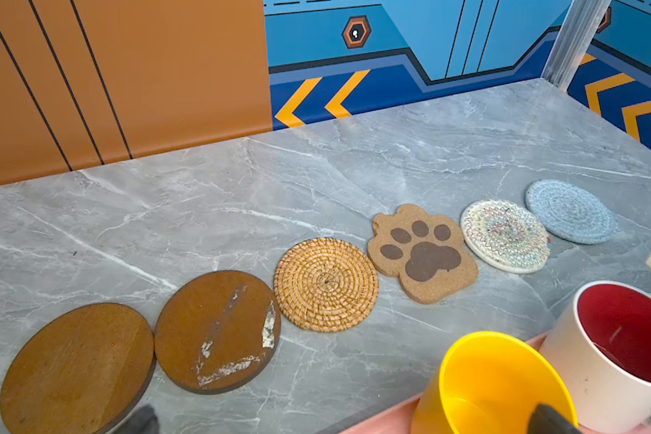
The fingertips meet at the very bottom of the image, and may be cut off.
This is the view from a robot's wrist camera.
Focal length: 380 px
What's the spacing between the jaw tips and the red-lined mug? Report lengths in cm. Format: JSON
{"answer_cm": 32.9}
